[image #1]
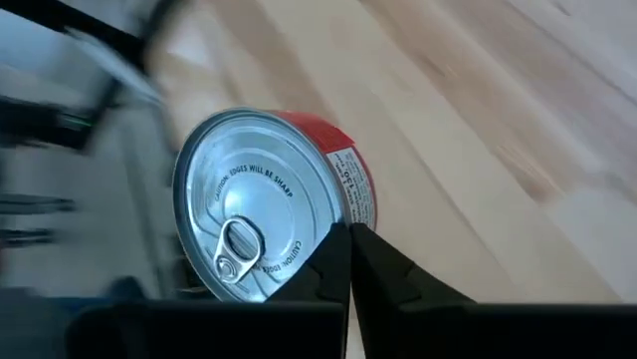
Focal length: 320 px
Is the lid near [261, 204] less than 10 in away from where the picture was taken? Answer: Yes.
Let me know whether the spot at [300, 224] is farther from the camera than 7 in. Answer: No.
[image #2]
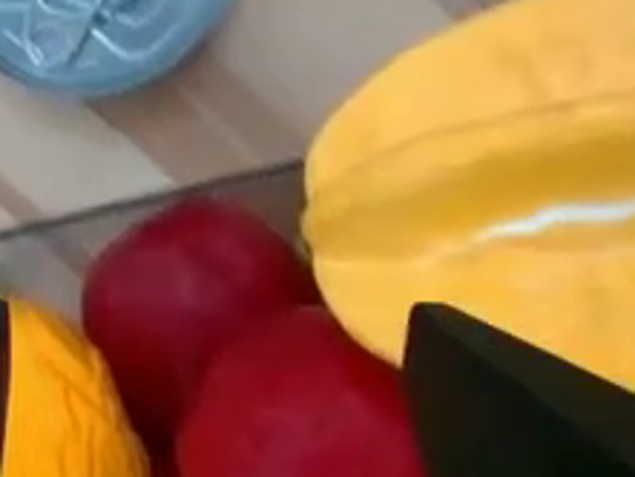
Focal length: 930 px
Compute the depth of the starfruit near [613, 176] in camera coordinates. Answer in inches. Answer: 6.4
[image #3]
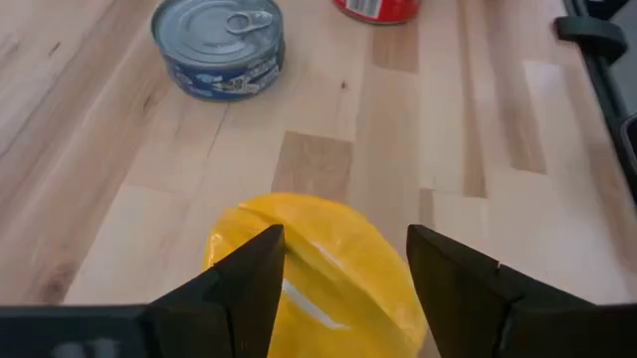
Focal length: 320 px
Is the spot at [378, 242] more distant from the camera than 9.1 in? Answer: No.
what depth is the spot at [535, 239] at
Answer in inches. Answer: 7.5
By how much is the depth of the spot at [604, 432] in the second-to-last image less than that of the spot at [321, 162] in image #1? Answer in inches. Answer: 1.3
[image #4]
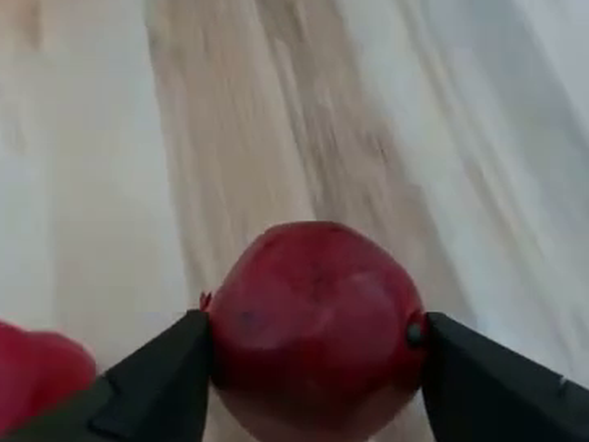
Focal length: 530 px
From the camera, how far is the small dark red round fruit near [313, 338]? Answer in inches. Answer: 3.6
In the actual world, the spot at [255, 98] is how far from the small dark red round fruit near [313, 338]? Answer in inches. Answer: 4.6
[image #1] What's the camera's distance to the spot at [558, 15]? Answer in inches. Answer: 8.9
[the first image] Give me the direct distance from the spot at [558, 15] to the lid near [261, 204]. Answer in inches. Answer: 9.9
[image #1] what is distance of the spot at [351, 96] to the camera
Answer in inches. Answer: 12.6
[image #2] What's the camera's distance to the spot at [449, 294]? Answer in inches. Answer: 6.8
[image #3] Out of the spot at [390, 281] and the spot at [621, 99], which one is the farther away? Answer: spot at [621, 99]
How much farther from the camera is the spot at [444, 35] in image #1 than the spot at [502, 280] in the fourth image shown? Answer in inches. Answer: 4.7
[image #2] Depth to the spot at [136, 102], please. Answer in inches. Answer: 11.1
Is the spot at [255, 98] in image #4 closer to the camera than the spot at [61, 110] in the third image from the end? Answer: Yes.
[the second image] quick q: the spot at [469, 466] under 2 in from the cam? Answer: No.
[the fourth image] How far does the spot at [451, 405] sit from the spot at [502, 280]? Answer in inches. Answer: 2.9
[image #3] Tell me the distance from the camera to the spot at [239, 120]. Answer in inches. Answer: 8.5
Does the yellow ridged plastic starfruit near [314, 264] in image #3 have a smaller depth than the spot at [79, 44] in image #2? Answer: Yes.
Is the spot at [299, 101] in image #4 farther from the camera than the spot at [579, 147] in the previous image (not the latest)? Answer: No.
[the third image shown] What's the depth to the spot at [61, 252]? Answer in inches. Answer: 6.6
